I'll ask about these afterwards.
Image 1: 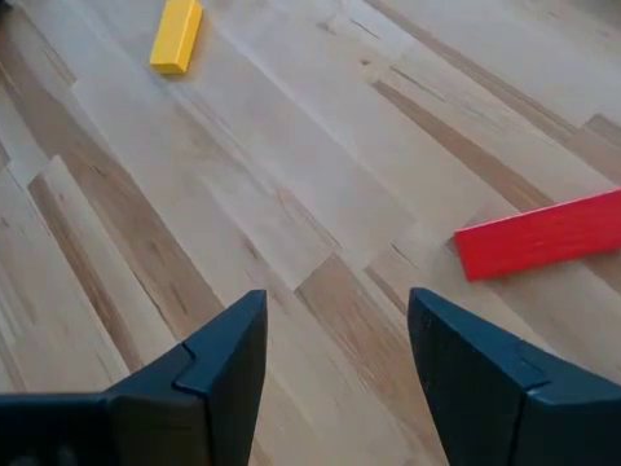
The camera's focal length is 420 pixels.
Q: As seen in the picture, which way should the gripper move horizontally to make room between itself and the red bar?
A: left
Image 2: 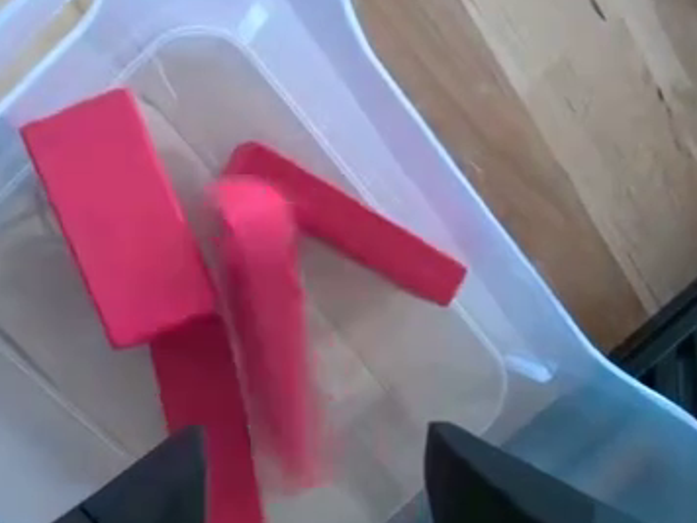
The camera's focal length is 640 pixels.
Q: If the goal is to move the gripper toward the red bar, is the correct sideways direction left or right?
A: left
